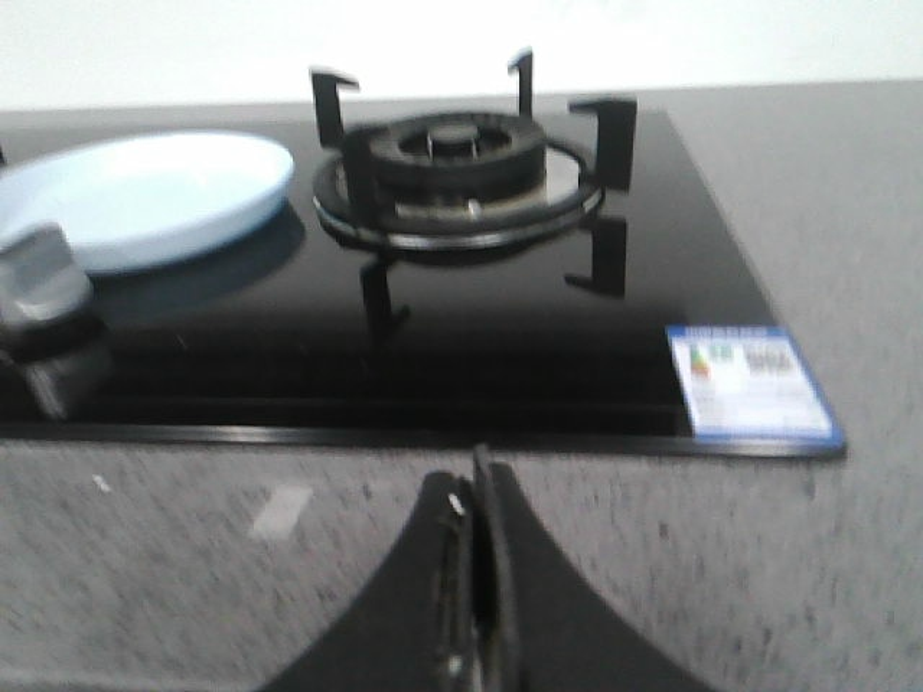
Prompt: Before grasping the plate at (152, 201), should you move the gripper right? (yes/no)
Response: No

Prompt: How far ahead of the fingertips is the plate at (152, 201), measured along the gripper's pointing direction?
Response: 35.0 centimetres

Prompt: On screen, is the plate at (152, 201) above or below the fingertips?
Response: Above

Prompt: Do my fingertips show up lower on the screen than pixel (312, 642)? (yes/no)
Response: No

